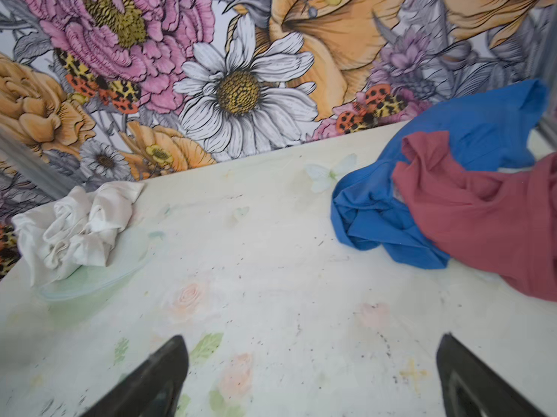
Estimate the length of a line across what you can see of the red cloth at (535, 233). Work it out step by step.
Actual size ≈ 15.3 cm
Opposite edges: (525, 293), (548, 156)
Size in pixels = √((548 − 525)² + (293 − 156)²) = 139 px
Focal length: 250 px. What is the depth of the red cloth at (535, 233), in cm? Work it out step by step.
Depth = focal length × actual size / size in pixels = 250 × 15.3 / 139 = 27.5 cm
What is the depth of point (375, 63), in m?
0.476
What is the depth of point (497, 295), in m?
0.268
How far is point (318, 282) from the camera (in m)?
0.337
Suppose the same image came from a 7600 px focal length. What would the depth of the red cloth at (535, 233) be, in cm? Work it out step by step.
Depth = focal length × actual size / size in pixels = 7600 × 15.3 / 139 = 836.5 cm
